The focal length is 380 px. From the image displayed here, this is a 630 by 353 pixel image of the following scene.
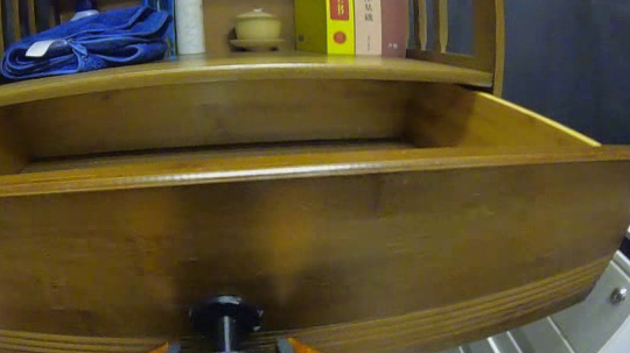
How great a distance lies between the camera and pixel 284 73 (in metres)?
0.306

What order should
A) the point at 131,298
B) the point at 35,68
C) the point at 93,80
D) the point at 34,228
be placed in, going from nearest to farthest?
the point at 34,228 < the point at 131,298 < the point at 93,80 < the point at 35,68

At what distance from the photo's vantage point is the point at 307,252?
5.71 inches

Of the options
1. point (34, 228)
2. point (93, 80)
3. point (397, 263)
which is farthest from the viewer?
point (93, 80)

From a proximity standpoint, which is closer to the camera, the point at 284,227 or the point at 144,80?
the point at 284,227

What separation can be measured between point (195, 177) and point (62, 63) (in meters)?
0.350

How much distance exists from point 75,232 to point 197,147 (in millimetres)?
345

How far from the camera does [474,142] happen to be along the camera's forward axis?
36.7cm

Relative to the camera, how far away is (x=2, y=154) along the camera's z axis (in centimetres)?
32.4

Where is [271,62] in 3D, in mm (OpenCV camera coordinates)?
(-35, -117, 326)

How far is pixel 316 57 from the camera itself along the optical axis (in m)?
0.415

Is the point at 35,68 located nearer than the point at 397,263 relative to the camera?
No

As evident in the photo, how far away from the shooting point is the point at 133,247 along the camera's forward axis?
0.417ft

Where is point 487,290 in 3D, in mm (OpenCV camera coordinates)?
(99, 68, 188)

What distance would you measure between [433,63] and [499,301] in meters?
0.334

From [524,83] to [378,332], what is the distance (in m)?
1.237

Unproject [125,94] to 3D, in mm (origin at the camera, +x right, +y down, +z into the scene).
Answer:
(-214, -113, 395)

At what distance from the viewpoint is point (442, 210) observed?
15.4 cm

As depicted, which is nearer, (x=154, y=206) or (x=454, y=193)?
(x=154, y=206)

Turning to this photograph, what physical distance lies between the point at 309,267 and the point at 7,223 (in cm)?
12.3

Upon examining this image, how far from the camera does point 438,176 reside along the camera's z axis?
0.146 meters

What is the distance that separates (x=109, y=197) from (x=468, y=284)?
173mm

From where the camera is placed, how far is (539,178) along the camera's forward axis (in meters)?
0.163
